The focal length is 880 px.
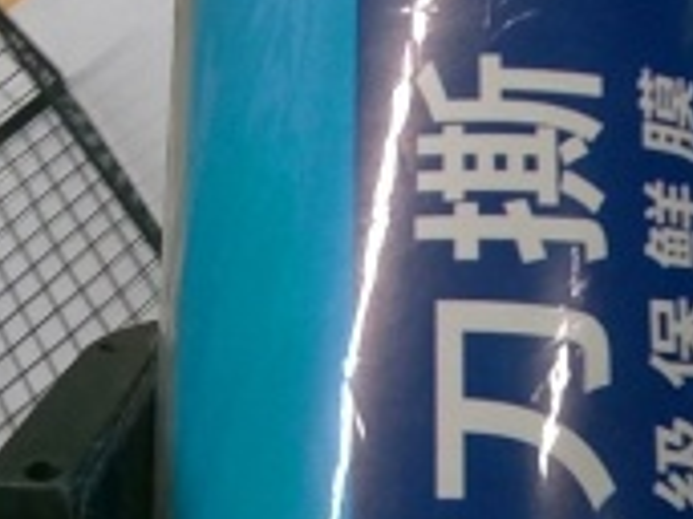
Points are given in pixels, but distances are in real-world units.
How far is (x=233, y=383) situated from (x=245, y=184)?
0.053ft

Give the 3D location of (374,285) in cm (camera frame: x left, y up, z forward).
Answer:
(-0.2, -0.2, 6.6)

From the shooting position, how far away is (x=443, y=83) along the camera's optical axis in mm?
68

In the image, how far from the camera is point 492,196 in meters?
0.07

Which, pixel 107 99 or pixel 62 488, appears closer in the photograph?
pixel 62 488

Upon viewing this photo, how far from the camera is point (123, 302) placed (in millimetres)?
346

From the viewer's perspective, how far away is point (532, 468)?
0.201 ft

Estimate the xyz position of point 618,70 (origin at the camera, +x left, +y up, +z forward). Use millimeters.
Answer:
(-21, 15, 70)

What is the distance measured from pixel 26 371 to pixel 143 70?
0.457ft

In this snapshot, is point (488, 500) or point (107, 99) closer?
point (488, 500)

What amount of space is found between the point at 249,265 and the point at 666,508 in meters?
0.04

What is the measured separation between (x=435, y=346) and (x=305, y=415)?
0.036 ft

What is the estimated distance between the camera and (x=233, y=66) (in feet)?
0.25

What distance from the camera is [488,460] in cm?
6.1

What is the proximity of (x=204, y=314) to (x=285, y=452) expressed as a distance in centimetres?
1.4

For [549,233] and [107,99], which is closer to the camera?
[549,233]

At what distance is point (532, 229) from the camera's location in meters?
0.07

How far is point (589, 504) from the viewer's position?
0.06 m

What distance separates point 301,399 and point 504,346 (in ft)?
0.05

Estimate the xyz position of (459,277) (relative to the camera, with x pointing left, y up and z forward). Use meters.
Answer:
(-0.008, -0.001, 0.065)

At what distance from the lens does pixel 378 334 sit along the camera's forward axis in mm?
65
